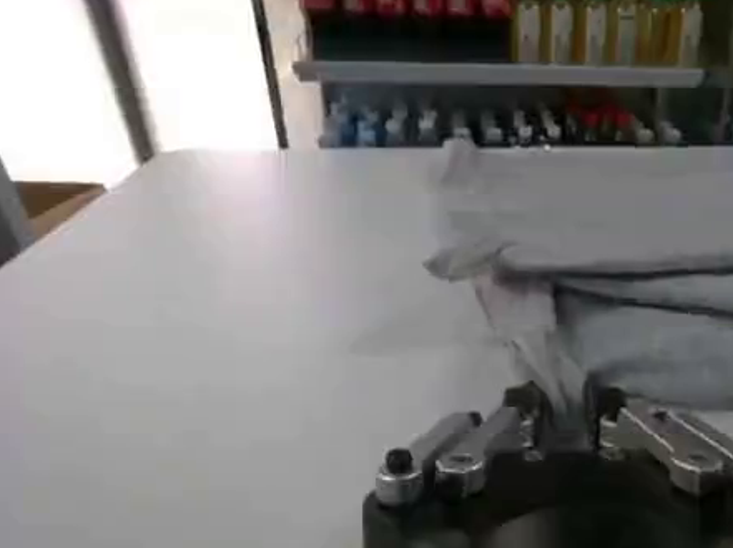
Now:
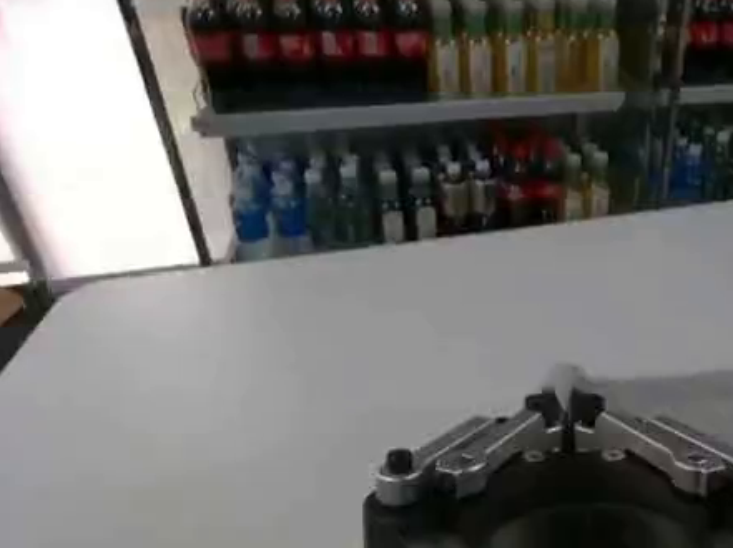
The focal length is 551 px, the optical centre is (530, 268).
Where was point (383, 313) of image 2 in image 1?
[410, 191]
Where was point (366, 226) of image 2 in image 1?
hidden
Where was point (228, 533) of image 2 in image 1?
[241, 308]
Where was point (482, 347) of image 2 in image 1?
[489, 222]
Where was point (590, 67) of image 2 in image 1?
[671, 41]
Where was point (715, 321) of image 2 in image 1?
[718, 229]
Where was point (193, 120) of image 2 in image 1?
[294, 65]
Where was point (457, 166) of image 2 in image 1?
[529, 130]
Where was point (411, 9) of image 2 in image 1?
out of view
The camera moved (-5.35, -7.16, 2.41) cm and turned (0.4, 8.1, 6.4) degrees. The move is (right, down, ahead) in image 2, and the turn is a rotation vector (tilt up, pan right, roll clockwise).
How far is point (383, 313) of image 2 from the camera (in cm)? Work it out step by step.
Match in image 1: (410, 191)
Lens distortion: small
Corrected for the turn = (410, 191) rotated by (-0.4, -8.1, -6.4) degrees = (317, 211)
Disparity in y = 211 - 313 = -102 px
Pixels from centre = 211 - 268 = -57 px
Depth = (focal length * move down - pixels from centre * move ahead) / disparity = (551 * (-7.16) - (-57) * 2.41) / (-102) = (-3945.16 - (-137.37)) / (-102) = -3807.79 / (-102) = 37.3 cm
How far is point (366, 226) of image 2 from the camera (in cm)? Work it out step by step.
Match in image 1: hidden, so can't triangulate
Depth ~ 122.2 cm
